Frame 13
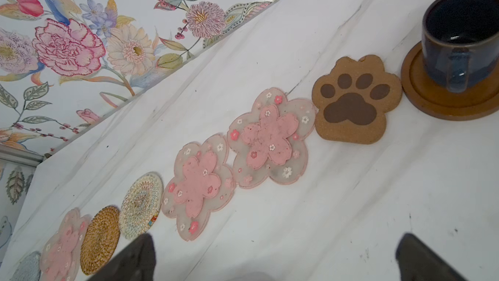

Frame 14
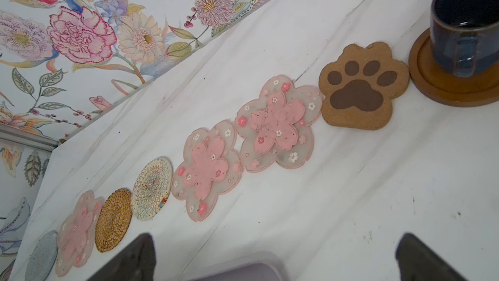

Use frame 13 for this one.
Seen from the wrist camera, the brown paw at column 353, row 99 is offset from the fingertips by 4.3 inches to the right.
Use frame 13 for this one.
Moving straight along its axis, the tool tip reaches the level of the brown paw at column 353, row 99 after 9.1 inches.
